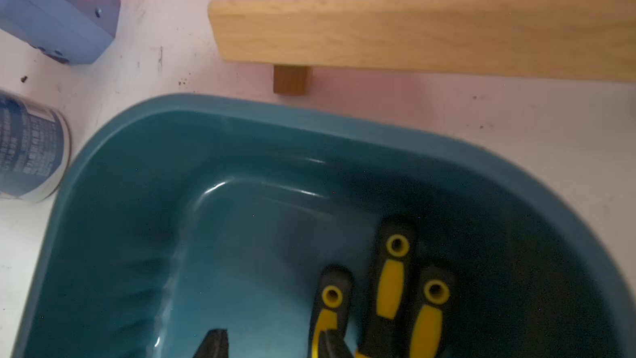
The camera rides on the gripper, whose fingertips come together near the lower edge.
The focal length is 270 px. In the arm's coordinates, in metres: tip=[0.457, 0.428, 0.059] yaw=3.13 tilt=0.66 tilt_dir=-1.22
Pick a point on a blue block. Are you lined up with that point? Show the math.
Blue block: pixel (65, 24)
Where the gripper would land if it went straight down: (303, 315)
Offset right in the picture: about -0.137 m
Offset up in the picture: about 0.151 m
Picture right, in the arm's axes = (cos(yaw), sin(yaw)) = (cos(3.13), sin(3.13)) = (-1.000, 0.012)
Picture up, in the arm's axes = (-sin(yaw), cos(yaw)) = (-0.012, -1.000)
Move = offset right * picture right + offset up * picture up = -0.137 * (-1.000, 0.012) + 0.151 * (-0.012, -1.000) = (0.135, -0.153) m
Target = tip + move = (0.457, 0.428) + (0.135, -0.153) = (0.592, 0.275) m
Length of the move = sqrt(0.135^2 + (-0.153)^2) = 0.204 m
Lined up (within 0.02 m)? 0.204 >= 0.02, so no
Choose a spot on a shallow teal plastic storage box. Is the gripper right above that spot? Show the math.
Shallow teal plastic storage box: pixel (214, 197)
Where the gripper would land if it went straight down: (303, 315)
Offset right in the picture: about -0.050 m
Offset up in the picture: about 0.055 m
Picture right, in the arm's axes = (cos(yaw), sin(yaw)) = (cos(3.13), sin(3.13)) = (-1.000, 0.012)
Picture up, in the arm's axes = (-sin(yaw), cos(yaw)) = (-0.012, -1.000)
Move = offset right * picture right + offset up * picture up = -0.050 * (-1.000, 0.012) + 0.055 * (-0.012, -1.000) = (0.049, -0.056) m
Target = tip + move = (0.457, 0.428) + (0.049, -0.056) = (0.506, 0.372) m
Length of the move = sqrt(0.049^2 + (-0.056)^2) = 0.074 m
Lined up (within 0.02 m)? 0.074 >= 0.02, so no
